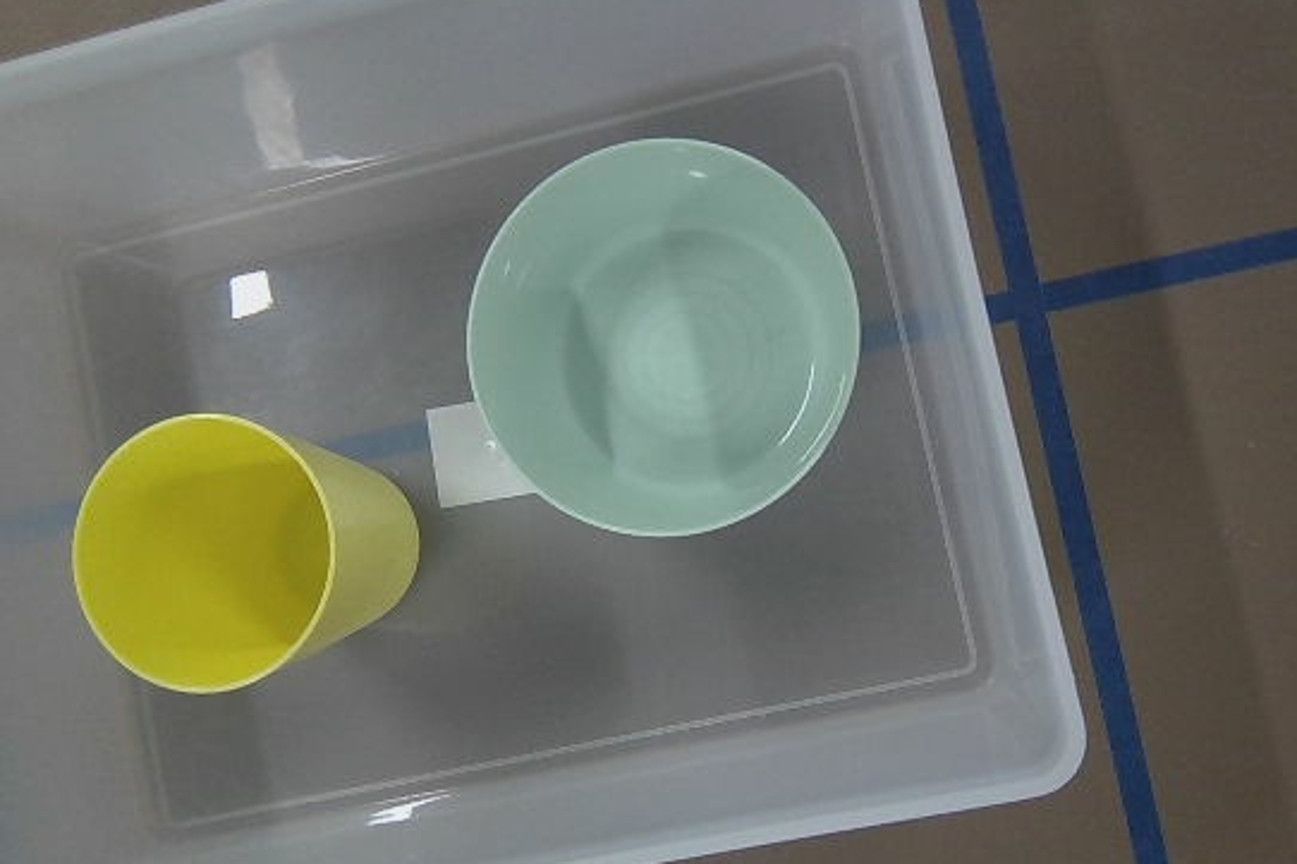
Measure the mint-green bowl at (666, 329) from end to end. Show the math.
Physical size ≈ 12.0 cm
Endpoints: (662, 140), (662, 534)
Size in the image = 534 − 140 = 394 px
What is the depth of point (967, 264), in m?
0.271
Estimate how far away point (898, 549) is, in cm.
36.9
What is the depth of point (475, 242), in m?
0.390
